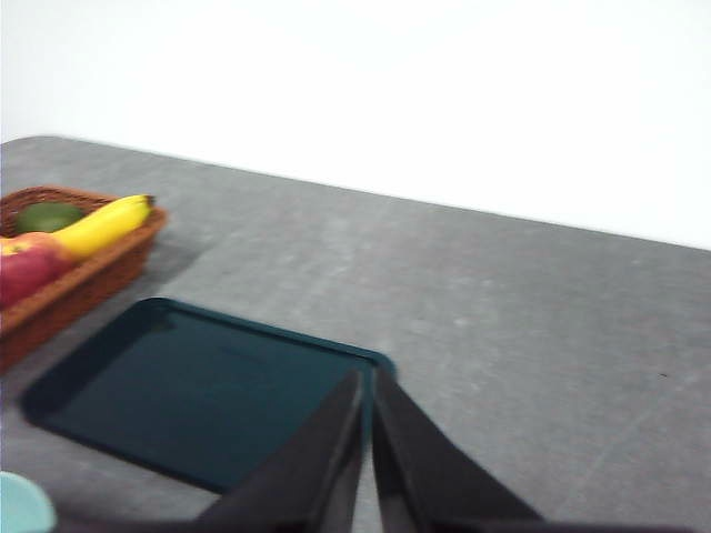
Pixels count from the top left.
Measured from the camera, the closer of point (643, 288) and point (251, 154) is point (643, 288).
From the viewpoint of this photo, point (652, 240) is sixty-eight centimetres away.
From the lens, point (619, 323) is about fifty-one centimetres away.
